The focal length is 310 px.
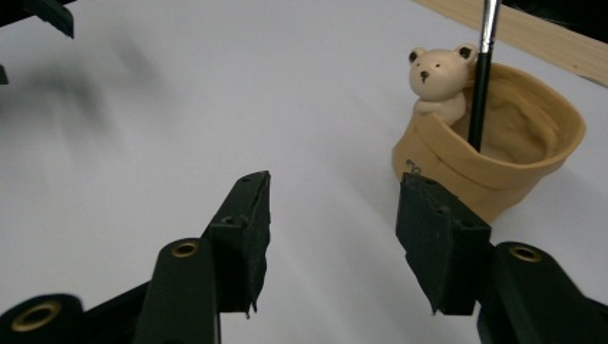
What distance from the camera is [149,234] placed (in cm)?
23.0

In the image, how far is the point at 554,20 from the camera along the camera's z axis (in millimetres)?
1369

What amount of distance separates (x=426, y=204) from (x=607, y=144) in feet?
0.805

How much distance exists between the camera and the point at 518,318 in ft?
0.175

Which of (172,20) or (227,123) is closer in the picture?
(227,123)

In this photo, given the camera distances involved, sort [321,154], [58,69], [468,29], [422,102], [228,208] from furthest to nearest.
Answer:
[58,69] > [468,29] > [321,154] > [422,102] > [228,208]

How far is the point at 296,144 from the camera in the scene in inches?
10.21

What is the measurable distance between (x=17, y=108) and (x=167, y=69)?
0.167 metres

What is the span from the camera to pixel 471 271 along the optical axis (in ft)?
0.233

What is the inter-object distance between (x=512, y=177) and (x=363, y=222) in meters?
0.094

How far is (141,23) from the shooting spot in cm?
40.6

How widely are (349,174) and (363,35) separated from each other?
17.8cm

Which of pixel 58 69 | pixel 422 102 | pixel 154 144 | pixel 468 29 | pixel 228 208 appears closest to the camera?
pixel 228 208

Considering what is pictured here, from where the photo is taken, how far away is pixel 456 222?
7.1cm

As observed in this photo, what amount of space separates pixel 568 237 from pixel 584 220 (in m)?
0.018

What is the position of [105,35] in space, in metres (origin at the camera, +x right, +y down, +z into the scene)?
(-0.258, -0.178, 0.402)

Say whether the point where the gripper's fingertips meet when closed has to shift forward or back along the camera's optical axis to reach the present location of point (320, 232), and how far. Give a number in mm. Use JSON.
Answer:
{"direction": "forward", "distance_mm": 100}

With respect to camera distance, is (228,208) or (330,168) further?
(330,168)

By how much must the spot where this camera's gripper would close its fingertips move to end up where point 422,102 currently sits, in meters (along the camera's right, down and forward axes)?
(0.054, -0.043, 0.052)

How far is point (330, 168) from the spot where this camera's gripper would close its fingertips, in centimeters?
13.0

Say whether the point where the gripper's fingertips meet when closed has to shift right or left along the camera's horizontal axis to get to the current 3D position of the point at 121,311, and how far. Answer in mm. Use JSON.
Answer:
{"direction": "left", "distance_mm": 45}

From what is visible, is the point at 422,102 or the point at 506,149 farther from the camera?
the point at 506,149

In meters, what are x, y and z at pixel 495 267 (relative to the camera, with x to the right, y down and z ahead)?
(0.040, 0.020, 0.065)

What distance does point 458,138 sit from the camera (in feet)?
0.500

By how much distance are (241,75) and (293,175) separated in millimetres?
140

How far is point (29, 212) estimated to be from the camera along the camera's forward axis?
0.843 feet

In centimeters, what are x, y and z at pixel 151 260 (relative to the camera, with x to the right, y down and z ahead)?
(-10.7, 6.2, 21.8)
